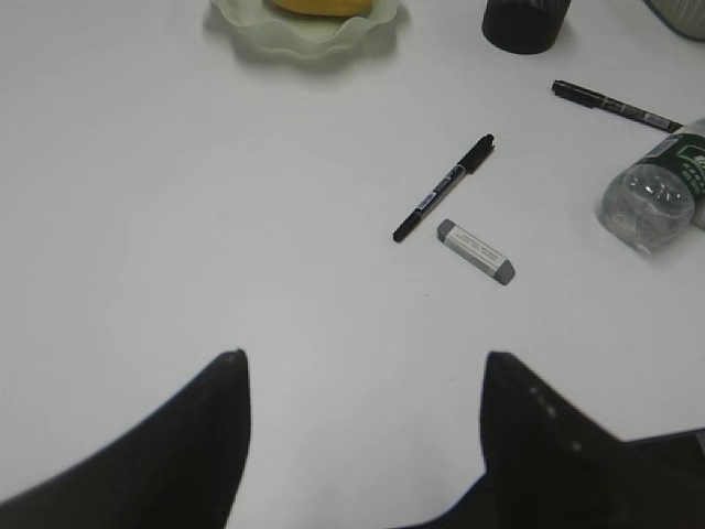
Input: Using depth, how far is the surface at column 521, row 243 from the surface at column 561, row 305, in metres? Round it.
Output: Roughly 0.06 metres.
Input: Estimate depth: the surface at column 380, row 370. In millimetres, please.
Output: Roughly 355 millimetres.
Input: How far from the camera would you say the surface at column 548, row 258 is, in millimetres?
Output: Roughly 411 millimetres.
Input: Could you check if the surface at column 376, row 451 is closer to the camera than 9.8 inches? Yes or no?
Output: No.
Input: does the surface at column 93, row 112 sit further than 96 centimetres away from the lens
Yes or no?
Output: No.
